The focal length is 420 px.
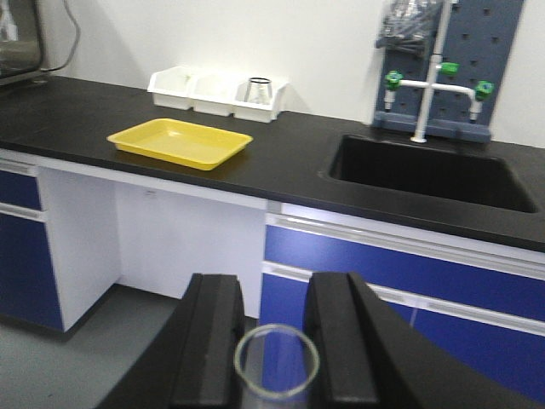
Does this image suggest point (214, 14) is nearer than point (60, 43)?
Yes

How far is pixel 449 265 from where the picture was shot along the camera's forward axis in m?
0.985

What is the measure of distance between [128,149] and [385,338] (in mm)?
1126

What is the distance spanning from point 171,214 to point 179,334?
1.493 m

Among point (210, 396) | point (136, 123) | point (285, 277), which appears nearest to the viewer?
point (210, 396)

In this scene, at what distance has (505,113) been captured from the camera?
1.493 m

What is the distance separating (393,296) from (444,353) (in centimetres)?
103.4

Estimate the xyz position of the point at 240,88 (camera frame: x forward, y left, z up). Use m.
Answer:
(1.525, 0.118, 0.374)

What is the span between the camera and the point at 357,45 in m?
1.524

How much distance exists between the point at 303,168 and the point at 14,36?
124.5cm

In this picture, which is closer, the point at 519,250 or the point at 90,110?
the point at 519,250

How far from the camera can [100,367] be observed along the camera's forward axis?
4.637ft

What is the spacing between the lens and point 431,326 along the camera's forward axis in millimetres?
1066

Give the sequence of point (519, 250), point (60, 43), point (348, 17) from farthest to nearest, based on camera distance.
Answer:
point (60, 43) → point (348, 17) → point (519, 250)

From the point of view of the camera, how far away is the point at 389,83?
122.0cm

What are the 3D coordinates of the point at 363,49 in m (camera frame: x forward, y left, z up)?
(1.524, -0.323, 0.511)

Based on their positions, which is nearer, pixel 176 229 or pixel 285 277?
pixel 285 277

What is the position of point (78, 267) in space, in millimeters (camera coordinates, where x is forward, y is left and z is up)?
(1464, 671, -261)

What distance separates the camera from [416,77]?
1.490m

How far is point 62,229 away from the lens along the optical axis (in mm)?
1343

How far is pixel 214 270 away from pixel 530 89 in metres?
1.279

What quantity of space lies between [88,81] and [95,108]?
43.8 centimetres

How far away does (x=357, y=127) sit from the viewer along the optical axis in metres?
1.538
